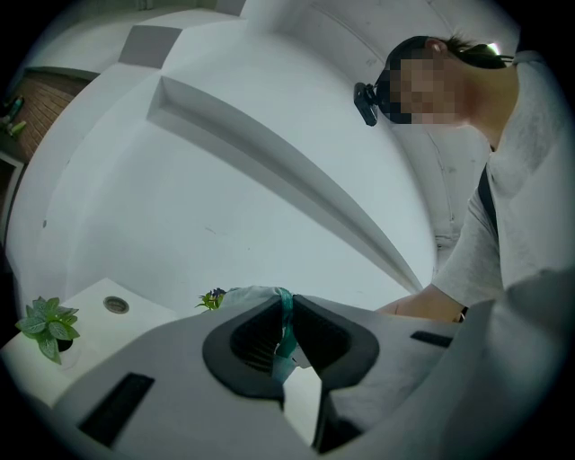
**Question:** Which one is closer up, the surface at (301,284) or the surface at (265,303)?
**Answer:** the surface at (265,303)

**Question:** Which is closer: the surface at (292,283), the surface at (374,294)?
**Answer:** the surface at (292,283)

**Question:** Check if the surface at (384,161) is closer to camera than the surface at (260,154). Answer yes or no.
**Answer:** no

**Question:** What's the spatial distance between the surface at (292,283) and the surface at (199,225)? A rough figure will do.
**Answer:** ~0.50 m

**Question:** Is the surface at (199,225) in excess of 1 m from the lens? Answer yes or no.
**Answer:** no

